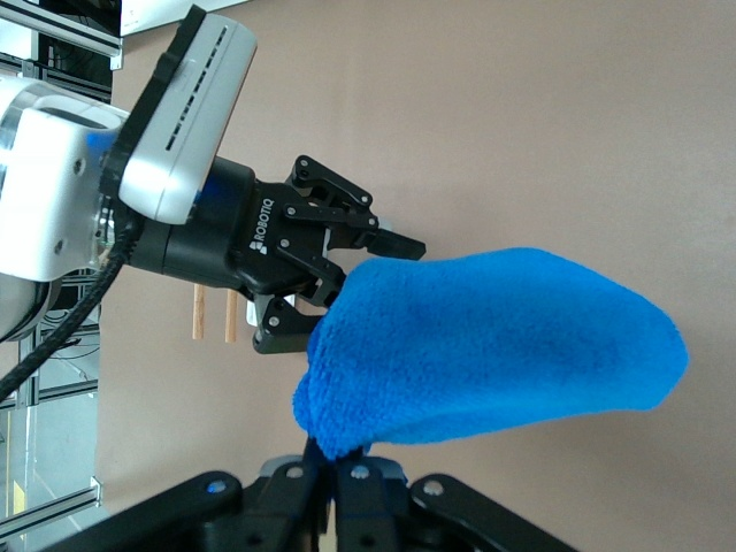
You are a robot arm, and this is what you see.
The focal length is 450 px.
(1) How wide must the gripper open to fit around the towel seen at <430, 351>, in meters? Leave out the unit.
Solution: 0.063
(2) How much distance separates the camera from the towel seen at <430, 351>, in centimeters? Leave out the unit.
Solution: 14.0
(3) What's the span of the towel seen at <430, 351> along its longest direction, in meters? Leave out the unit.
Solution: 0.123
